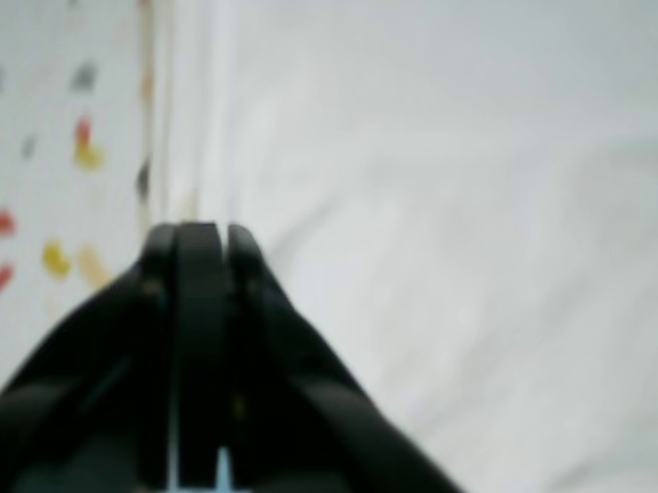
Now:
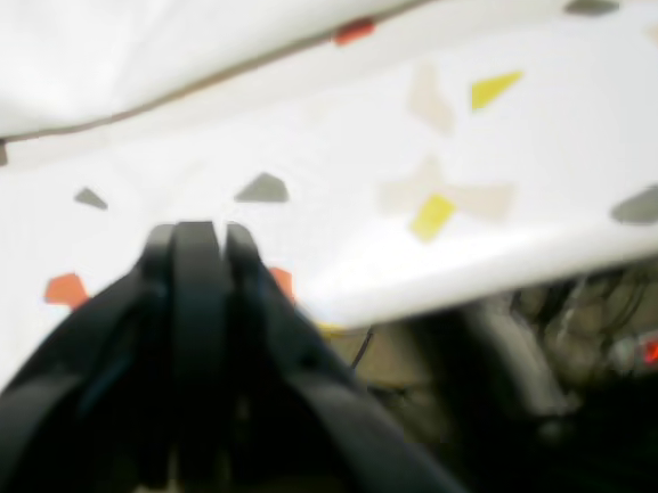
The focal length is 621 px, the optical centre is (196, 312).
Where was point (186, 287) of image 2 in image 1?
on the gripper
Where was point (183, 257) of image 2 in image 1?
on the gripper
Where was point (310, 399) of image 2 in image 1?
on the gripper
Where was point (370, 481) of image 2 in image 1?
on the gripper
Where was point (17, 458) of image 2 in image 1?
on the gripper
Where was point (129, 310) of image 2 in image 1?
on the gripper
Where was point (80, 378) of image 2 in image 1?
on the gripper
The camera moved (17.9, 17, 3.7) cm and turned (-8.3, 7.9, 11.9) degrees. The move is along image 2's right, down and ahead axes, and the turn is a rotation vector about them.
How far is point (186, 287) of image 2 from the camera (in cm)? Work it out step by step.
Match in image 1: it moves with the camera, so can't triangulate
Estimated depth ≈ 9.8 cm
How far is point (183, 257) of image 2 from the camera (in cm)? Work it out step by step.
Match in image 1: it moves with the camera, so can't triangulate
Estimated depth ≈ 10.6 cm
